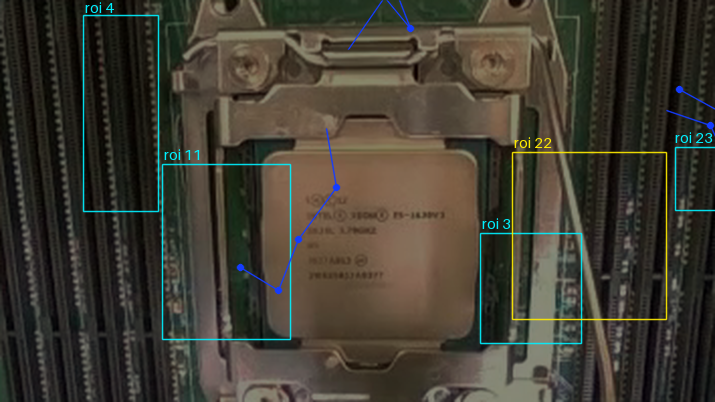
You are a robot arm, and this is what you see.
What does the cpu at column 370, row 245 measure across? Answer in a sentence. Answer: I'd say 4.3 cm.
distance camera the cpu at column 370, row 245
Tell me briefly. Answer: Looks like 15.8 cm.
